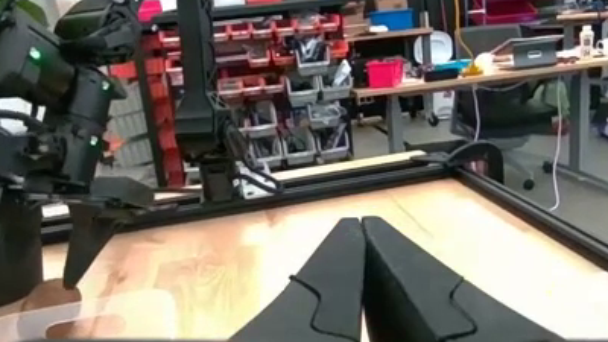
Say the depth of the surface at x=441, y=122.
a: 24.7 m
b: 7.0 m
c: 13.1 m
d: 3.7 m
d: 3.7 m
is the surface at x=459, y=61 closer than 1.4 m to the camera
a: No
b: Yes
a: No
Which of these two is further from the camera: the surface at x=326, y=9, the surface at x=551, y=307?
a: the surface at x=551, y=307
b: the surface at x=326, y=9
b: the surface at x=326, y=9
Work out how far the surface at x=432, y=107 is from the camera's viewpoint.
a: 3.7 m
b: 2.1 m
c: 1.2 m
a: 3.7 m
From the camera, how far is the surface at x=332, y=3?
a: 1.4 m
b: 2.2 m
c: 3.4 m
b: 2.2 m
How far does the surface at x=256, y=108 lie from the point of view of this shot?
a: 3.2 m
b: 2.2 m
b: 2.2 m
